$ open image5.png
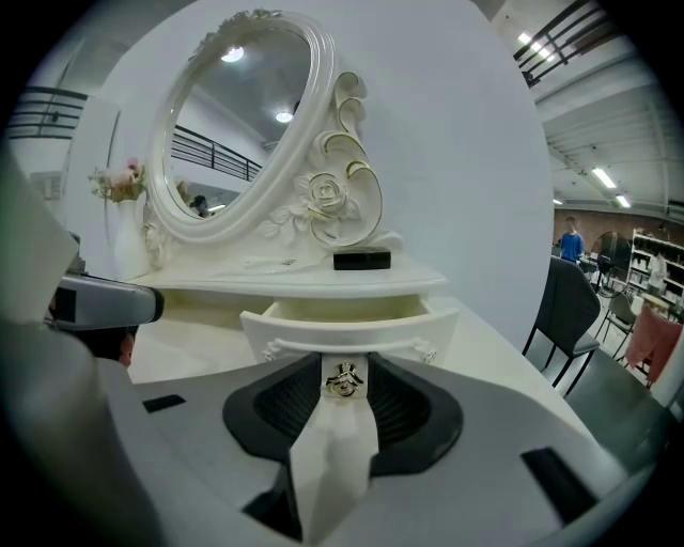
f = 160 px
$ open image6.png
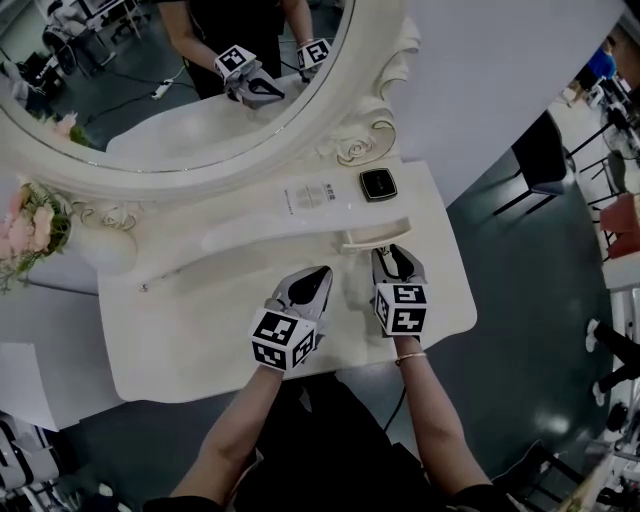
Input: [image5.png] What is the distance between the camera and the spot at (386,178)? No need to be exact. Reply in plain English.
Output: The depth is 0.23 metres.
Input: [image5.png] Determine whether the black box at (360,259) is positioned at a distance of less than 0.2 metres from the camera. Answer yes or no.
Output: Yes
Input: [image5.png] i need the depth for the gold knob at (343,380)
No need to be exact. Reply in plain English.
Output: Looks like 0.11 metres.
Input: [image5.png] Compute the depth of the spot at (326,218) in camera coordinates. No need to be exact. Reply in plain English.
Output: The spot at (326,218) sits about 0.24 metres away.
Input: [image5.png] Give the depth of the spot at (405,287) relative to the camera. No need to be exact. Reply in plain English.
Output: Roughly 0.13 metres from the viewpoint.
